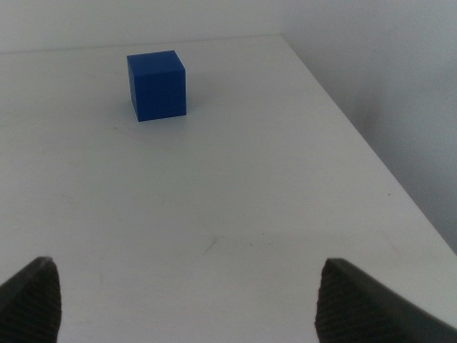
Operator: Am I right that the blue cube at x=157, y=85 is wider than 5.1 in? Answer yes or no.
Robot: No.
